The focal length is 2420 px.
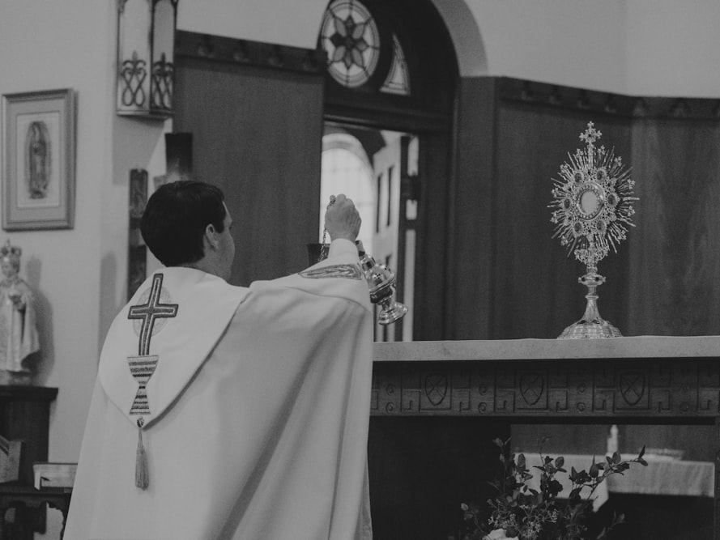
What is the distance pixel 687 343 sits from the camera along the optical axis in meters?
7.57

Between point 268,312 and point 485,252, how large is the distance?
880 cm

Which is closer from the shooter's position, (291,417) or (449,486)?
(291,417)

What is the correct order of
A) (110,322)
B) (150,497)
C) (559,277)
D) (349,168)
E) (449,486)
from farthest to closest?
(349,168) → (559,277) → (110,322) → (449,486) → (150,497)

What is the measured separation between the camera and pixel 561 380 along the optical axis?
27.2ft

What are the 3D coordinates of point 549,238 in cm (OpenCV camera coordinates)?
(123, -21, 1576)

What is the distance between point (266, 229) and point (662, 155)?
3.26 metres

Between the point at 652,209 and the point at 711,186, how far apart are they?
424mm

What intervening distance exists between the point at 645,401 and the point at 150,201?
6.46 feet

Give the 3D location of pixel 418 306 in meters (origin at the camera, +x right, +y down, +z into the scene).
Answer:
(0.39, 0.24, 15.99)

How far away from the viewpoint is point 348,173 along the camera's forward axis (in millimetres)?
21482

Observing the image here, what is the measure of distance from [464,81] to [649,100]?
4.33 feet

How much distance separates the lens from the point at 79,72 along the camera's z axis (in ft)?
44.5

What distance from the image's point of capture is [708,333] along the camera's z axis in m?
15.7

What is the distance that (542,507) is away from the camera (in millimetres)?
7549

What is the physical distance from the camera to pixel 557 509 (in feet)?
25.1

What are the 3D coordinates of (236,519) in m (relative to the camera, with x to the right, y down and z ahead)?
(-0.35, 0.70, 6.75)

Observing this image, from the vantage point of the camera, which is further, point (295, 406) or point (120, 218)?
point (120, 218)

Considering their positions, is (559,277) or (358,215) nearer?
(358,215)

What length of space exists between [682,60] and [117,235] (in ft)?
15.2

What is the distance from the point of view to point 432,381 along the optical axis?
29.2ft

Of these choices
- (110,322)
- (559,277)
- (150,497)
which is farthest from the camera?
(559,277)

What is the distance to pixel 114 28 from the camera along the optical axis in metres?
13.4
